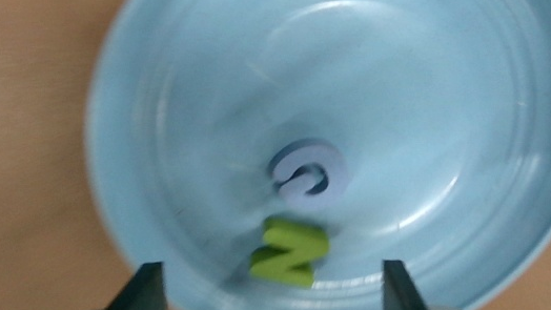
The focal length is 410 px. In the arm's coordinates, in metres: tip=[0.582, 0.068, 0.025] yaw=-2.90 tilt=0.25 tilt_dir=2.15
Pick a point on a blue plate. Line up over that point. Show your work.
Blue plate: at (375, 14)
Spot straight below the gripper: (271, 244)
Offset right in the picture ≈ 0.044 m
Offset up in the picture ≈ 0.097 m
Picture right, in the arm's axes = (cos(yaw), sin(yaw)) = (cos(-2.90), sin(-2.90)) = (-0.971, -0.239)
Picture up, in the arm's axes = (-sin(yaw), cos(yaw)) = (0.239, -0.971)
Move = offset right · picture right + offset up · picture up = 0.044 · (-0.971, -0.239) + 0.097 · (0.239, -0.971) = (-0.020, -0.105) m
New position = tip + move = (0.582, 0.068) + (-0.020, -0.105) = (0.562, -0.037) m
Length of the move = √((-0.020)² + (-0.105)²) = 0.107 m
Lined up before the move (within 0.02 m)? 0.107 ≥ 0.02, so no
